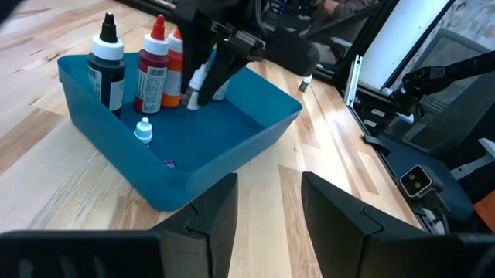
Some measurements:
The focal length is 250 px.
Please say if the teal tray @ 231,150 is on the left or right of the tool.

left

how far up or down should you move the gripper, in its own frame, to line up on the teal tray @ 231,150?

down by 0.037 m

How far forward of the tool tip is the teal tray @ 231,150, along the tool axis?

0.130 m

